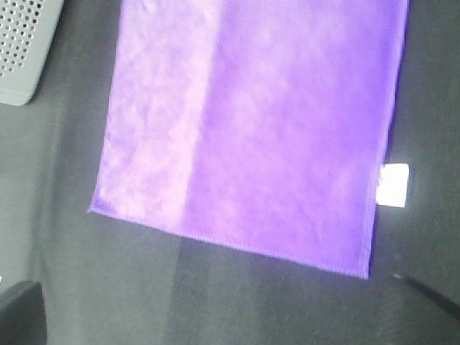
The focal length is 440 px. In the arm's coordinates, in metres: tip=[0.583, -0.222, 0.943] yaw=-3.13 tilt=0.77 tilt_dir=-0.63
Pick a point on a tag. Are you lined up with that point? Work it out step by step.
Tag: at (394, 175)
Going straight down, the gripper lands at: (392, 265)
Offset right in the picture ≈ 0.003 m
Offset up in the picture ≈ 0.055 m
Picture right, in the arm's axes = (cos(yaw), sin(yaw)) = (cos(-3.13), sin(-3.13)) = (-1.000, -0.012)
Picture up, in the arm's axes = (-sin(yaw), cos(yaw)) = (0.012, -1.000)
Move = offset right · picture right + offset up · picture up = 0.003 · (-1.000, -0.012) + 0.055 · (0.012, -1.000) = (-0.002, -0.055) m
Target = tip + move = (0.583, -0.222) + (-0.002, -0.055) = (0.581, -0.277) m
Length of the move = √((-0.002)² + (-0.055)²) = 0.055 m
Lined up (within 0.02 m)? 0.055 ≥ 0.02, so no
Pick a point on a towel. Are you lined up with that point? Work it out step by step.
Towel: at (251, 110)
Going straight down, the gripper lands at: (392, 265)
Offset right in the picture ≈ -0.102 m
Offset up in the picture ≈ 0.112 m
Picture right, in the arm's axes = (cos(yaw), sin(yaw)) = (cos(-3.13), sin(-3.13)) = (-1.000, -0.012)
Picture up, in the arm's axes = (-sin(yaw), cos(yaw)) = (0.012, -1.000)
Move = offset right · picture right + offset up · picture up = -0.102 · (-1.000, -0.012) + 0.112 · (0.012, -1.000) = (0.103, -0.111) m
Target = tip + move = (0.583, -0.222) + (0.103, -0.111) = (0.686, -0.333) m
Length of the move = √(0.103² + (-0.111)²) = 0.151 m
Lined up (within 0.02 m)? 0.151 ≥ 0.02, so no
